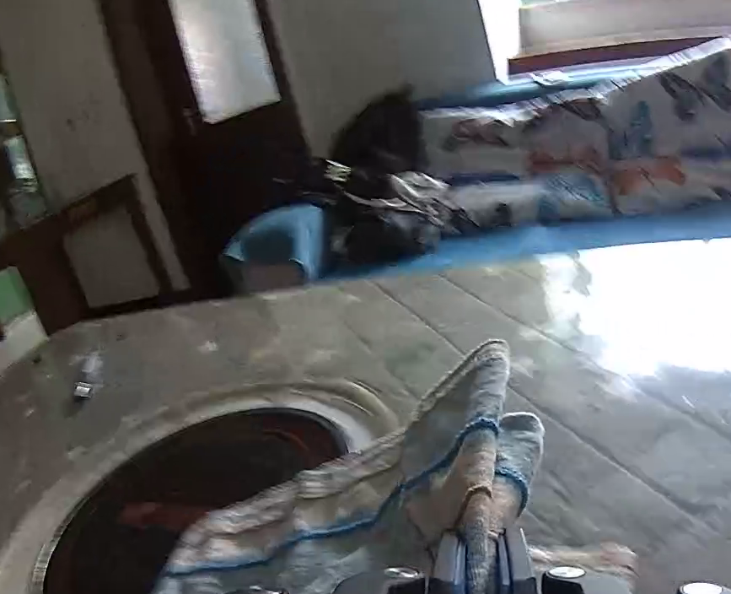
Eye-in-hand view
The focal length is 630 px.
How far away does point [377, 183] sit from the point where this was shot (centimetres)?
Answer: around 172 cm
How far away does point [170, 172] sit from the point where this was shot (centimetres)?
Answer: around 285 cm
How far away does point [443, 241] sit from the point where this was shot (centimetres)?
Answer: around 173 cm
